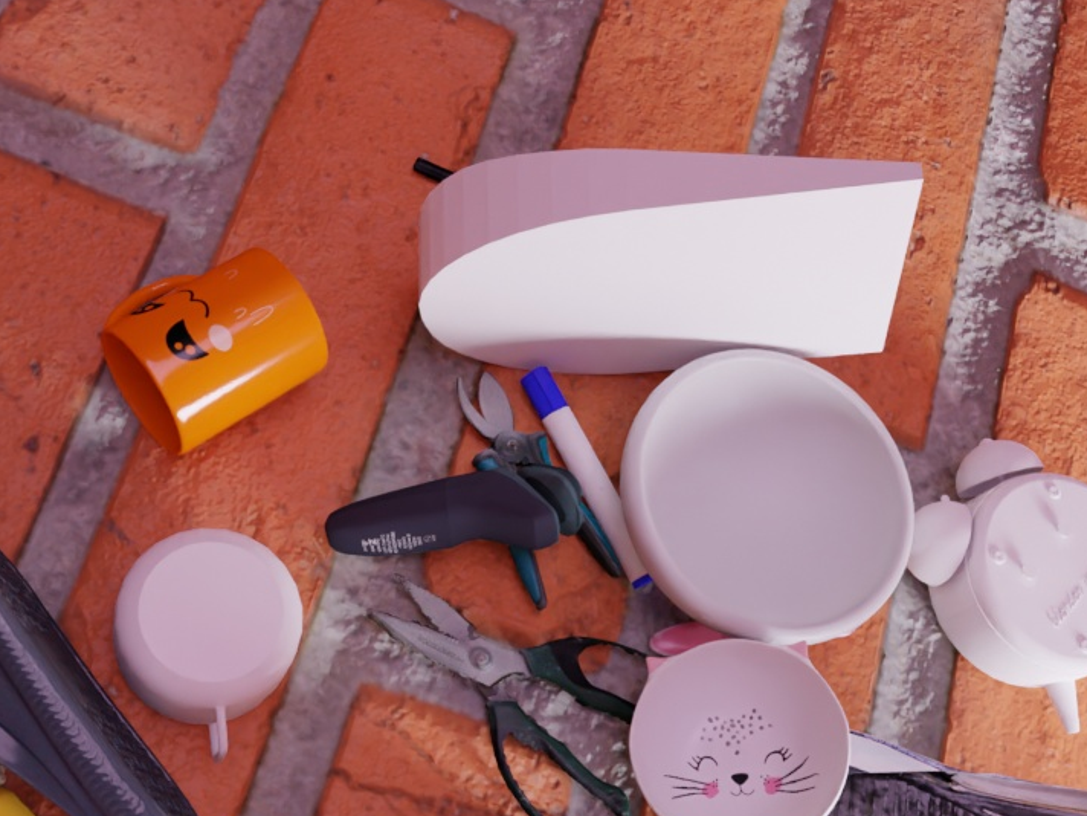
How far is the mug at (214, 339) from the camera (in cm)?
77.3
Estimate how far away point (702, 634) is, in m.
0.815
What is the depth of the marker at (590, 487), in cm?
82.6
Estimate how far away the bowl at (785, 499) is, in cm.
81.9
